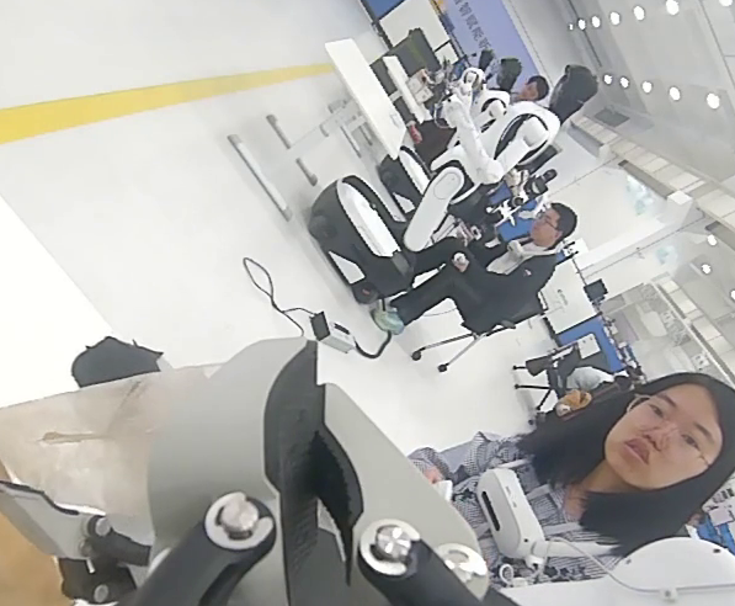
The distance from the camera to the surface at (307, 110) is 424.3 cm.
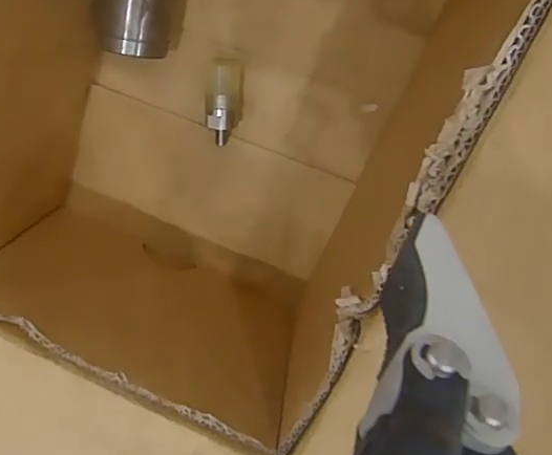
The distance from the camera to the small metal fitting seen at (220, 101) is 34.9 cm.
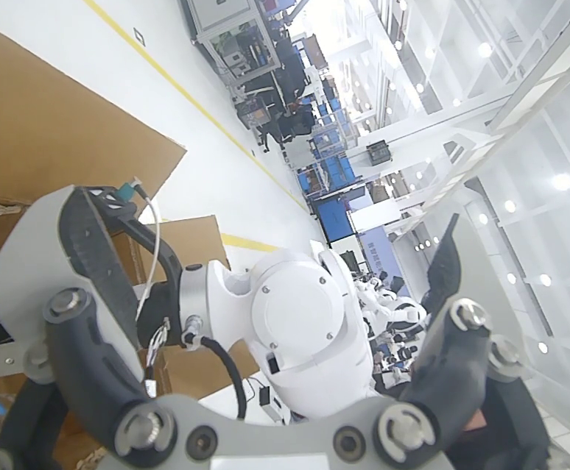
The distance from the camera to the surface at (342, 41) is 727.2 cm.
